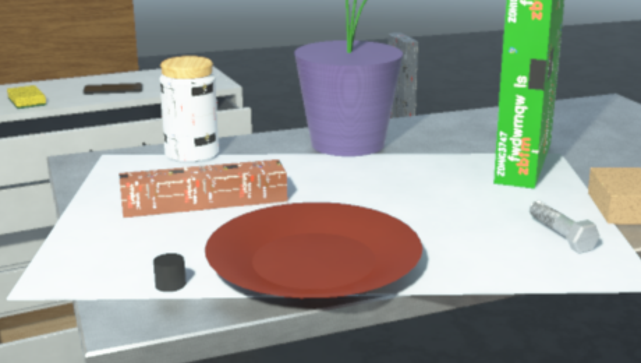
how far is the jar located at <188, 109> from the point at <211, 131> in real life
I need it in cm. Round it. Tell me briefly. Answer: Straight line: 4 cm.
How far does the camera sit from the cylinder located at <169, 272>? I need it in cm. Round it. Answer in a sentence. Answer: I'd say 82 cm.
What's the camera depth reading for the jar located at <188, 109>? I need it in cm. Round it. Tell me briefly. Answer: Somewhere near 111 cm.
